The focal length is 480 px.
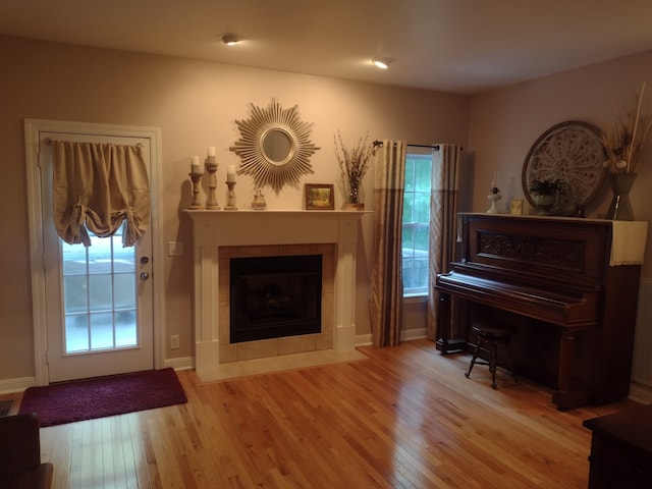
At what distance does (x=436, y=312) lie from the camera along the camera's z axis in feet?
16.3

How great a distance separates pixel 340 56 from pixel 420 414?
2719mm

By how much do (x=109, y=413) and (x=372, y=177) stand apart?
9.82 feet

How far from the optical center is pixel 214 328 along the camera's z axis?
161 inches

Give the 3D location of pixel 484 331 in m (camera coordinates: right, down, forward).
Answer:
(1.29, 0.71, 3.92)

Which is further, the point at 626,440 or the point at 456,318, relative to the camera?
the point at 456,318

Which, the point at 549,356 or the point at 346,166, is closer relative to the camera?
the point at 549,356

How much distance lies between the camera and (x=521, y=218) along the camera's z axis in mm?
3934

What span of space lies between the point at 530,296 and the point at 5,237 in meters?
3.85

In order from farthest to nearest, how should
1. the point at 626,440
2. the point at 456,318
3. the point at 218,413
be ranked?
1. the point at 456,318
2. the point at 218,413
3. the point at 626,440

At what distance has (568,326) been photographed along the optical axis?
3.32 m

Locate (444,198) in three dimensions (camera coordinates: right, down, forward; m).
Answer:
(1.19, -0.46, 4.83)

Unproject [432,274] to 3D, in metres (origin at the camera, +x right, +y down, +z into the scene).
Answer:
(1.09, 0.31, 4.93)

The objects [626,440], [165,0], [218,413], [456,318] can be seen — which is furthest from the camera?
[456,318]

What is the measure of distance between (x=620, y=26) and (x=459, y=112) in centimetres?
209

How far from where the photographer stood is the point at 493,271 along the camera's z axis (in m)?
4.17

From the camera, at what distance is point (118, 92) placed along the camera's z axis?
3.69 m

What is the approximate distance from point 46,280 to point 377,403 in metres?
2.62

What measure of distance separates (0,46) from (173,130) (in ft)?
4.10

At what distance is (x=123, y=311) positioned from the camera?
3.89 meters

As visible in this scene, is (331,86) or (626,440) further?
(331,86)

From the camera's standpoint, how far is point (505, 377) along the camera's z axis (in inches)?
159

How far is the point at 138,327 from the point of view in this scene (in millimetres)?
3934
